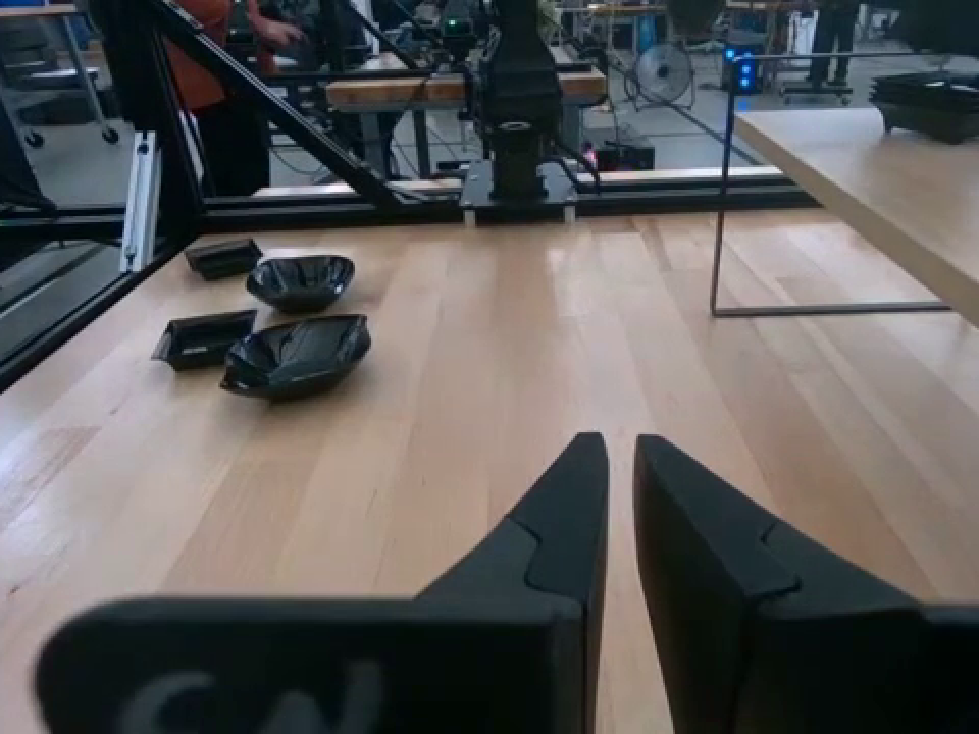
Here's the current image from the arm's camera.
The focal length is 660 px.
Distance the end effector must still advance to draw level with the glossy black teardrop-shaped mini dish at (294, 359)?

Estimated 31.5 centimeters.

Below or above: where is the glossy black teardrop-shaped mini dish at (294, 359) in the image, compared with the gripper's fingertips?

In the image, the glossy black teardrop-shaped mini dish at (294, 359) is above the gripper's fingertips.

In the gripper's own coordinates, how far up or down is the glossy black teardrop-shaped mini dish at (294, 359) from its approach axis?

Move the gripper 9.1 centimeters down.

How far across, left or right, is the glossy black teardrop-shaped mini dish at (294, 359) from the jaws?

Best guess: 18.4 centimeters to the left.

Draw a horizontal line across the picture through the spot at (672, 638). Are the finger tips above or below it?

The finger tips appear above the spot at (672, 638) in the picture.

